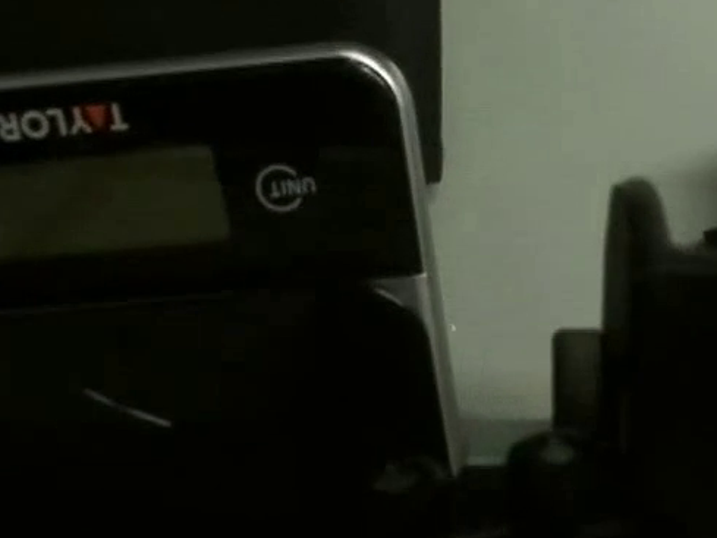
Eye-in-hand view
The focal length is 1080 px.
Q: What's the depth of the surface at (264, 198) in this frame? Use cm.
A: Depth: 24.4 centimeters.
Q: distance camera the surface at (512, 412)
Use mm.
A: It's about 274 millimeters away.
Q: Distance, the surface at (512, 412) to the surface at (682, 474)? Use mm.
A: Estimated: 155 millimeters.
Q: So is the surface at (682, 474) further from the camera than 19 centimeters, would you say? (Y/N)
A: N
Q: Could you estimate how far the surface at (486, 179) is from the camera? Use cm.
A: 26.1 centimeters, roughly.
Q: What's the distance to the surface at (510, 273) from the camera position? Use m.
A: It's 0.266 meters away.
